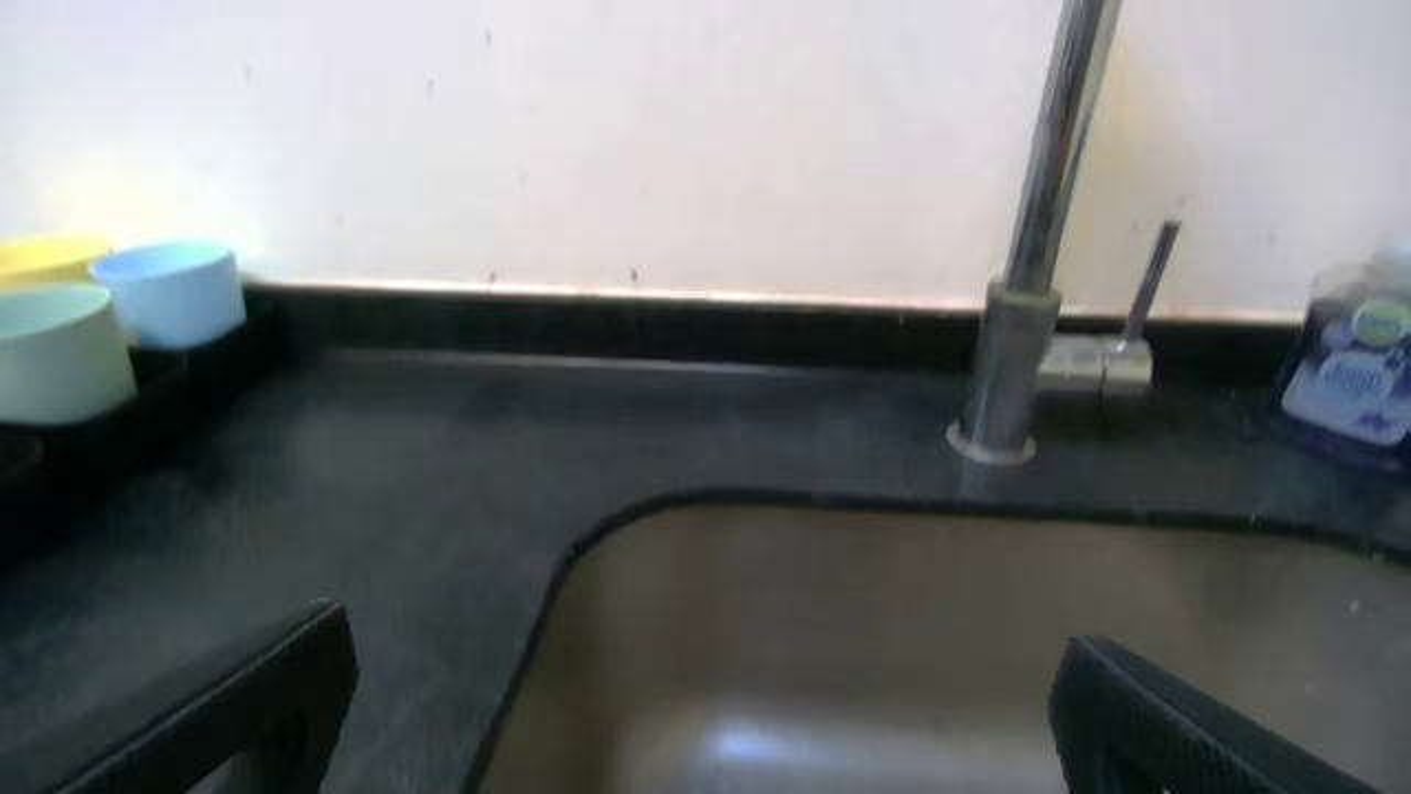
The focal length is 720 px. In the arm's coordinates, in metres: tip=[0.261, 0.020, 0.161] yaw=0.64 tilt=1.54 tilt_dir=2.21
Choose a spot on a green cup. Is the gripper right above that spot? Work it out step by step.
Green cup: pixel (65, 356)
Spot straight below the gripper: below the picture
Gap right in the picture ≈ -0.339 m
Gap up in the picture ≈ 0.263 m
Picture right, in the arm's axes = (cos(yaw), sin(yaw)) = (cos(0.64), sin(0.64)) = (0.802, 0.597)
Picture up, in the arm's axes = (-sin(yaw), cos(yaw)) = (-0.597, 0.802)
Move = gap right * picture right + gap up * picture up = -0.339 * (0.802, 0.597) + 0.263 * (-0.597, 0.802) = (-0.429, 0.009) m
New position = tip + move = (0.261, 0.020) + (-0.429, 0.009) = (-0.168, 0.029) m
Distance to move = sqrt((-0.429)^2 + 0.009^2) = 0.429 m
Lined up (within 0.02 m)? 0.429 >= 0.02, so no
